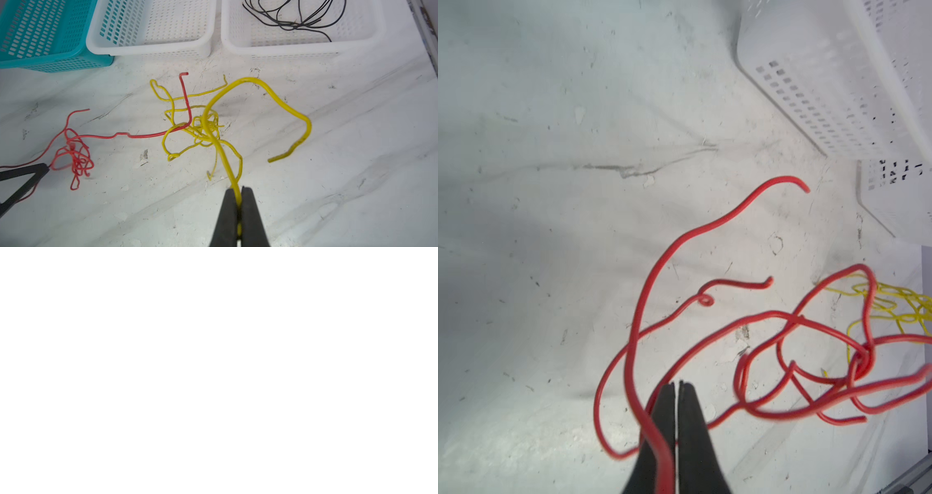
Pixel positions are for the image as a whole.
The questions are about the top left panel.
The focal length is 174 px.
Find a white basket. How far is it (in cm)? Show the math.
Pixel: (301, 48)
Edges: (222, 2), (379, 2)
Apparent span = 379 - 222 = 157 px
True span ≈ 26.4 cm
Depth = focal length × true span / apparent span = 174 × 26.4 / 157 = 29.3 cm
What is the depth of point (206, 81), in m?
0.401
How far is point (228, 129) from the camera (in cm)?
36.0
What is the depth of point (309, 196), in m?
0.305
